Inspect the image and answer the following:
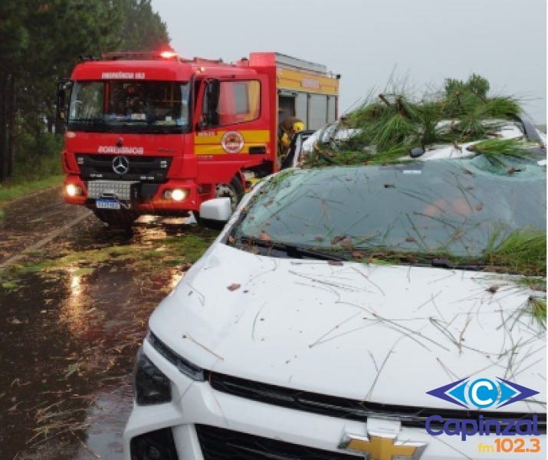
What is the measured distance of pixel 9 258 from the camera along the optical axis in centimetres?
862

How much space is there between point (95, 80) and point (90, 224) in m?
3.05

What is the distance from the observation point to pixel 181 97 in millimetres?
9602

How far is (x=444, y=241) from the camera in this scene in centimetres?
317

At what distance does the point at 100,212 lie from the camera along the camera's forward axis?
10.6 m

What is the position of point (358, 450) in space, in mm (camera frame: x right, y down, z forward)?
(276, 721, 2031)

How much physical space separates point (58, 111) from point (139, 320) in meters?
5.71

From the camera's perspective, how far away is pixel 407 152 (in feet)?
13.6

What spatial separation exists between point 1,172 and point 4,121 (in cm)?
174

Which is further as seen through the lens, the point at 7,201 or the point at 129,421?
the point at 7,201

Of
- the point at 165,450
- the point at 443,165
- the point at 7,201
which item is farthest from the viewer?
the point at 7,201

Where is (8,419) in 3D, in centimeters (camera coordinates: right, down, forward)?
(-168, 120, 392)

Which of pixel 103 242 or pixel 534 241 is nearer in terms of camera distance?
pixel 534 241

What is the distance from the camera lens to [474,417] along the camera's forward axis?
2045 millimetres

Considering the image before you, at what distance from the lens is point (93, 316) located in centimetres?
600

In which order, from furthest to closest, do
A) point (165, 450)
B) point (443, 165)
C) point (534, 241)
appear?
point (443, 165) > point (534, 241) > point (165, 450)

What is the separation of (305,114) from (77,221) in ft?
16.8

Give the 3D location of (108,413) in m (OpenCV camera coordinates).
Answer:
(-1.06, 1.17, 3.97)

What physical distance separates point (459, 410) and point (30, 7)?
16.1 metres

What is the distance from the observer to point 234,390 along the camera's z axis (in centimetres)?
228

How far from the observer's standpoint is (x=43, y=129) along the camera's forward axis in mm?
27062

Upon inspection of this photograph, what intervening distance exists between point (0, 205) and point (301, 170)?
12.9m

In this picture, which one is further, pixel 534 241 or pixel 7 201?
pixel 7 201
